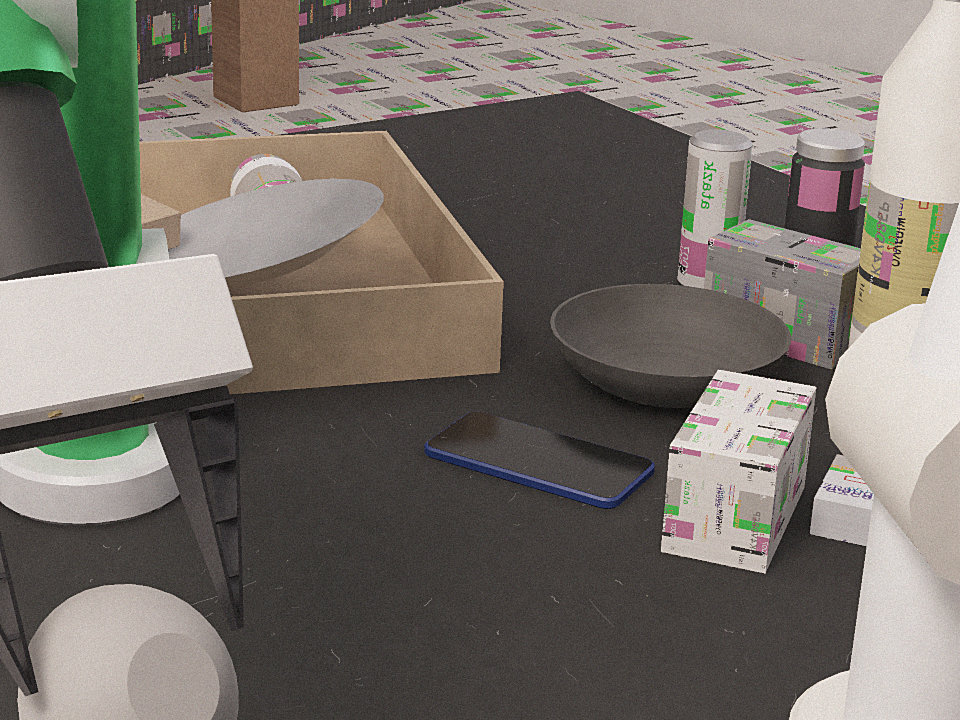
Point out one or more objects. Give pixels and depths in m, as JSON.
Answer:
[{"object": "box", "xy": [737, 470], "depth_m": 1.099}, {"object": "bowl", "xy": [666, 340], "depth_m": 1.427}]

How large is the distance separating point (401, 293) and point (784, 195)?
608mm

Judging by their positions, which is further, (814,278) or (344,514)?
(814,278)

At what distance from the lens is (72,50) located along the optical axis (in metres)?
0.66

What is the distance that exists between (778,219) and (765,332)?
0.38 m

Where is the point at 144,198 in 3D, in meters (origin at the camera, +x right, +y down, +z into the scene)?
(-0.276, -0.133, 1.487)

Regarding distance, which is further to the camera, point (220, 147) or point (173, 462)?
point (220, 147)

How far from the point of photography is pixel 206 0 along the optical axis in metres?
4.50

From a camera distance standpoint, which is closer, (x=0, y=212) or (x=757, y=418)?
(x=0, y=212)

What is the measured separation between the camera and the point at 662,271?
1.60 m

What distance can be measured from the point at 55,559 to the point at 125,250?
194mm

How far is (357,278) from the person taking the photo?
1.55 metres

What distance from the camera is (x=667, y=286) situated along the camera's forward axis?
4.715 ft

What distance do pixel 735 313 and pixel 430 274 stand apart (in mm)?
282

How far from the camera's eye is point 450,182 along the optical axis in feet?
5.94

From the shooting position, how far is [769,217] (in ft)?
5.73

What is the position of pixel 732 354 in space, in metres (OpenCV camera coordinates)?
(0.196, -0.004, 1.401)

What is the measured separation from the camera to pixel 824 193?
1.50m
